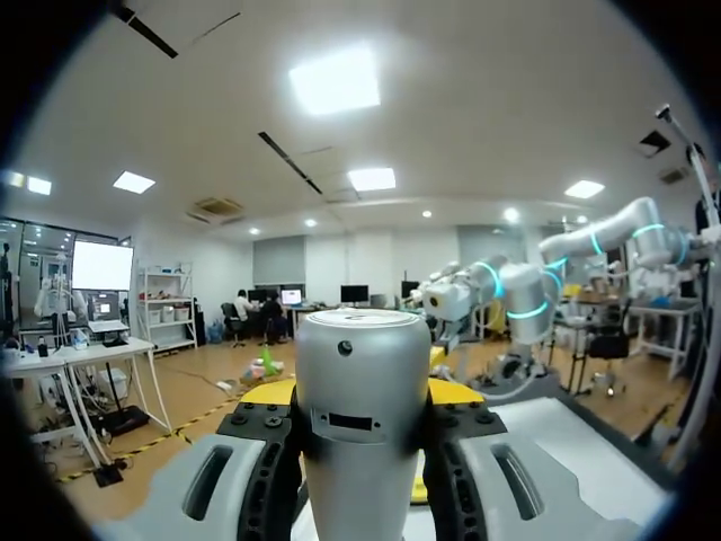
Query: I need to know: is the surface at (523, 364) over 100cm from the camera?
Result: Yes.
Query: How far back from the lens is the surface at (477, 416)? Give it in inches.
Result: 2.6in.
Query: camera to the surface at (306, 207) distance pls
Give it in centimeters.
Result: 406.2cm.
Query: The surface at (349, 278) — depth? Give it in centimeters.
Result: 498.2cm.
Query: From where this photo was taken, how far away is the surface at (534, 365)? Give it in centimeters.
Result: 171.8cm.
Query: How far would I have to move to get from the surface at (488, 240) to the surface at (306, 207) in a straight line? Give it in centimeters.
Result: 376.7cm.
